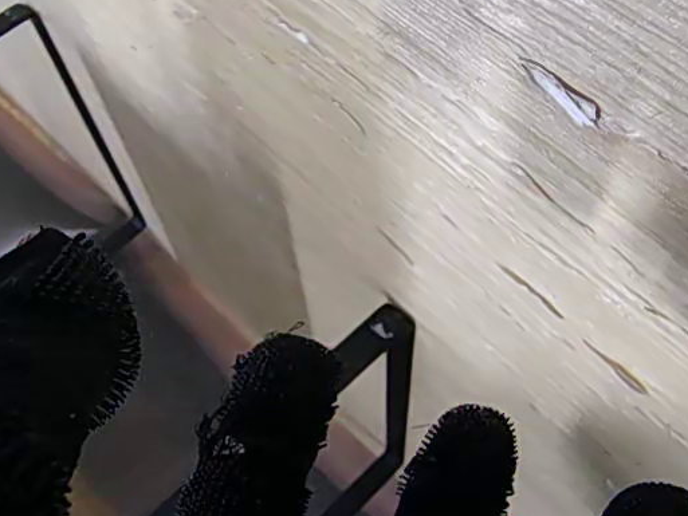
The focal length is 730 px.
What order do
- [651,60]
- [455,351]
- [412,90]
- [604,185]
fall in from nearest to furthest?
[651,60]
[604,185]
[412,90]
[455,351]

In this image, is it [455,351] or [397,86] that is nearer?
[397,86]

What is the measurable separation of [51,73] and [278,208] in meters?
0.250

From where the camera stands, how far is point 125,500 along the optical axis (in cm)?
48.1

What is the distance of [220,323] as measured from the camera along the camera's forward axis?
542 mm

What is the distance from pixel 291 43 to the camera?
0.701 feet

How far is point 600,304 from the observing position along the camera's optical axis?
181 millimetres

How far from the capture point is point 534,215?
0.178 metres

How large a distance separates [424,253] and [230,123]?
3.99 inches

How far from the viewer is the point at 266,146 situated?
279 mm

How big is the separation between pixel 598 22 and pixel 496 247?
8.0 centimetres

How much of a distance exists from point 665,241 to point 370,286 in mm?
149

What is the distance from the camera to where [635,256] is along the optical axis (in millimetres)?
161

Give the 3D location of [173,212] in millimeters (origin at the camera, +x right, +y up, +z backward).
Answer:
(-108, 28, -464)

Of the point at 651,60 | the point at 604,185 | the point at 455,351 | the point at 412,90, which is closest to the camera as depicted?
the point at 651,60

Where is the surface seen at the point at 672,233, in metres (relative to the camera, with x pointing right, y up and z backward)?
(0.064, 0.004, -0.147)

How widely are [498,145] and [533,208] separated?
0.69 inches

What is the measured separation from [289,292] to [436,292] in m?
0.145

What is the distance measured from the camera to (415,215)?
223 millimetres

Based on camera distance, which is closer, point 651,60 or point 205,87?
point 651,60

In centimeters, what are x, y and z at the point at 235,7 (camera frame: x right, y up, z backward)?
(-3.3, 7.4, -22.6)

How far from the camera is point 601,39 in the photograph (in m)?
0.131

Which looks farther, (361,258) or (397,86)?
(361,258)
